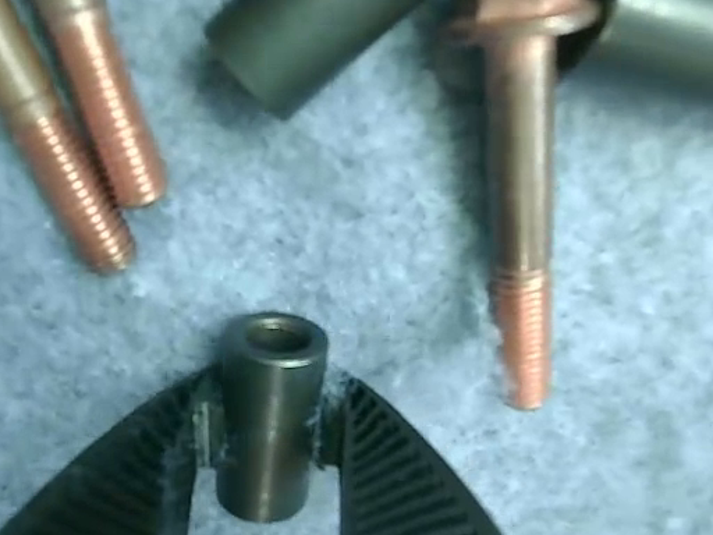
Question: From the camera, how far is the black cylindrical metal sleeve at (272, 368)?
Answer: 10.1 centimetres

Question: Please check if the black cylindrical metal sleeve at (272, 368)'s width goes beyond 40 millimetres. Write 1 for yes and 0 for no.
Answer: 0

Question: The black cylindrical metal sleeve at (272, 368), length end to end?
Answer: 3.8 centimetres

